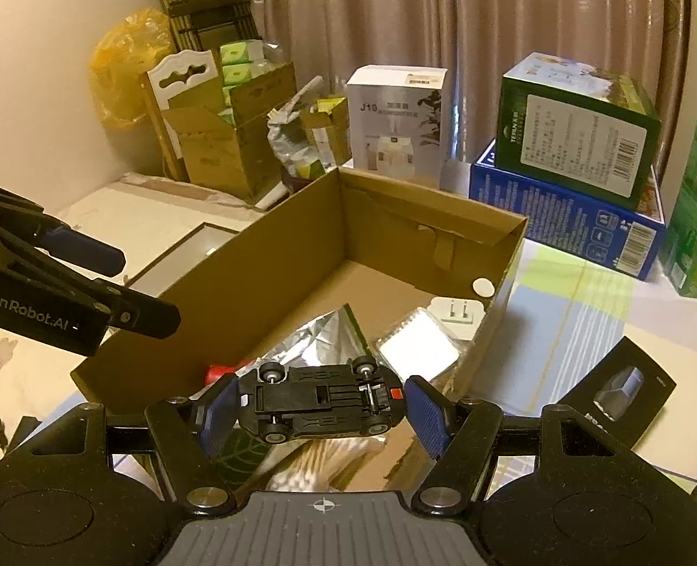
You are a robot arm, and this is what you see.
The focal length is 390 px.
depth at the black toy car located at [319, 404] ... 13.1 centimeters.
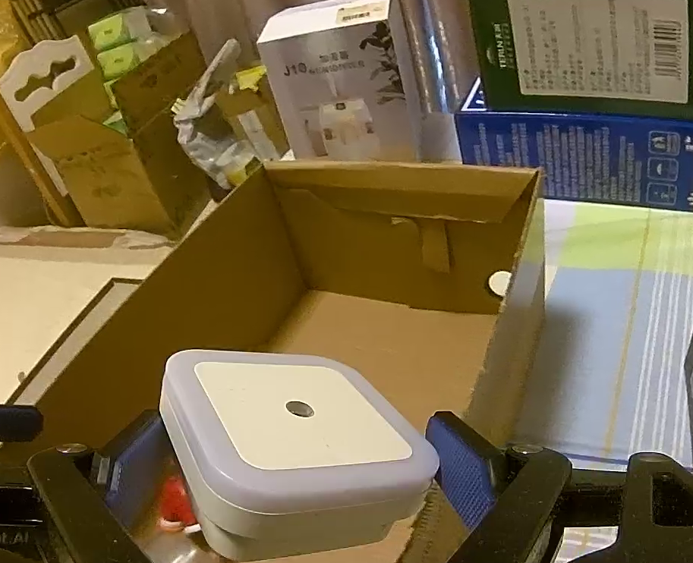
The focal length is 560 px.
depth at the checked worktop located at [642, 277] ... 41.4 centimeters.
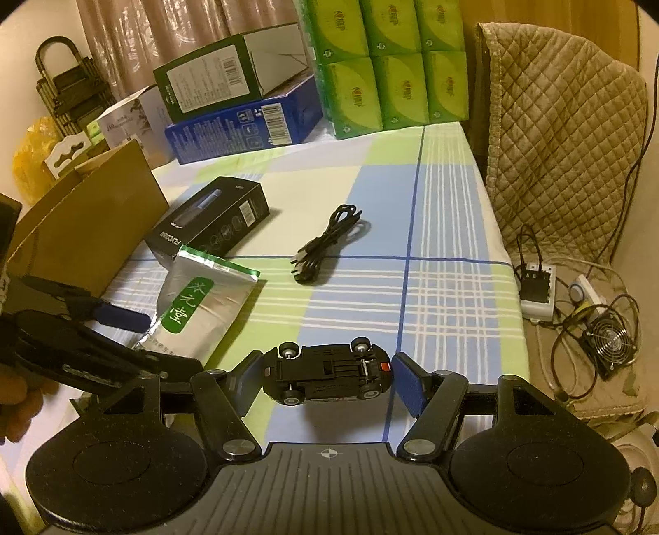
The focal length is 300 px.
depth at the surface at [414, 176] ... 34.6 centimeters.
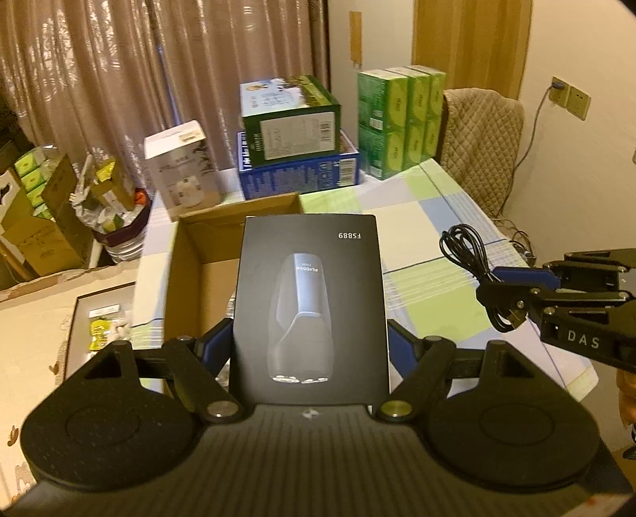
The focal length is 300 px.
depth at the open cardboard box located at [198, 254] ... 53.7 centimeters.
